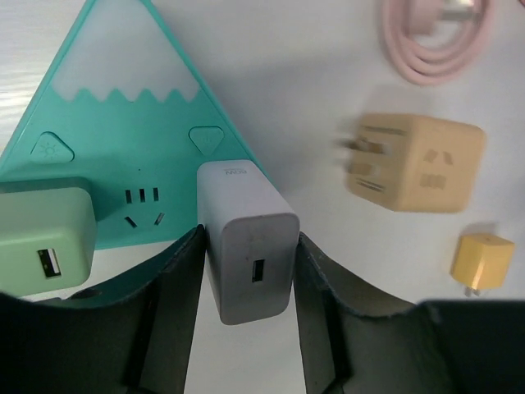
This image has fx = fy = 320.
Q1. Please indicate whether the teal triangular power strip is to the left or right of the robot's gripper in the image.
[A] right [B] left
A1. B

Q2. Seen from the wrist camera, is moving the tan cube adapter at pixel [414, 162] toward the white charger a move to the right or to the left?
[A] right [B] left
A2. B

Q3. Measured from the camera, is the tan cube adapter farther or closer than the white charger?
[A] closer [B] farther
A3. B

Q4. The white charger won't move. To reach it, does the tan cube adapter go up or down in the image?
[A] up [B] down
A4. B

